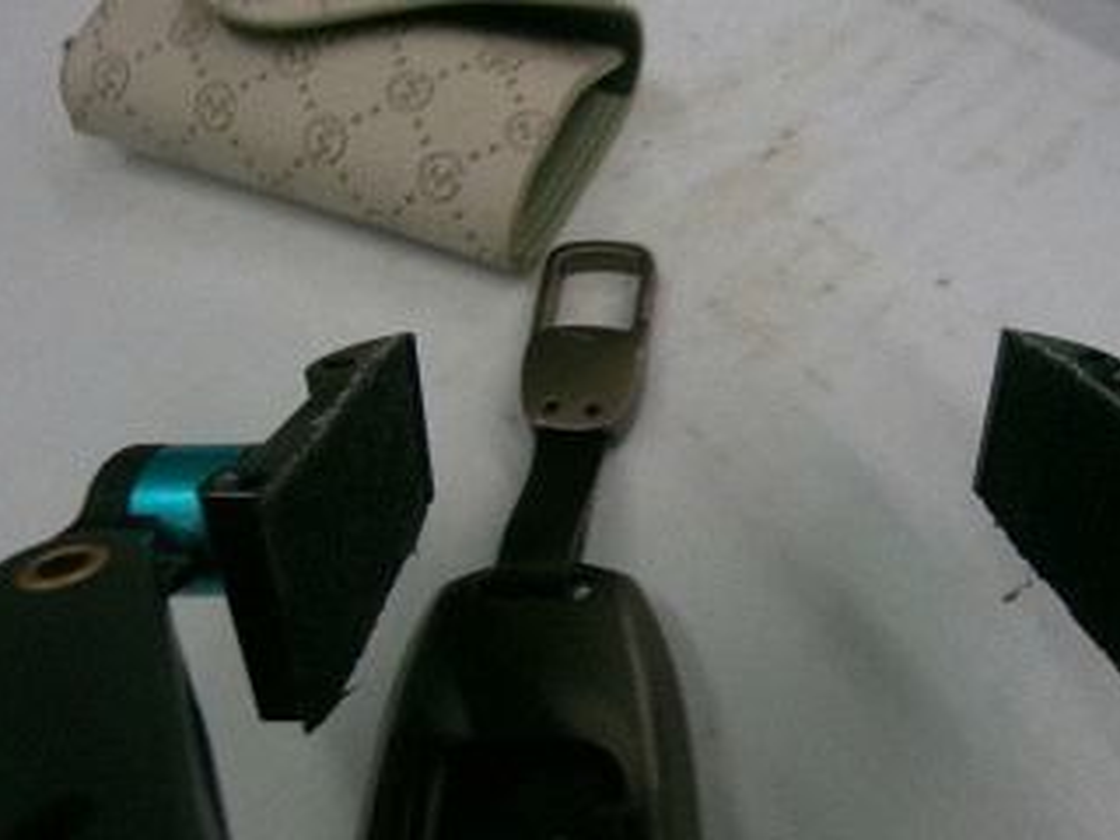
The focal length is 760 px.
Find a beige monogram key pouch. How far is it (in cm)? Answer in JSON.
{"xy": [418, 113], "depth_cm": 13.3}
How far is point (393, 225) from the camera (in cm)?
14.2
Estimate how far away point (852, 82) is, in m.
0.168
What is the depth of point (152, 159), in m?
0.166
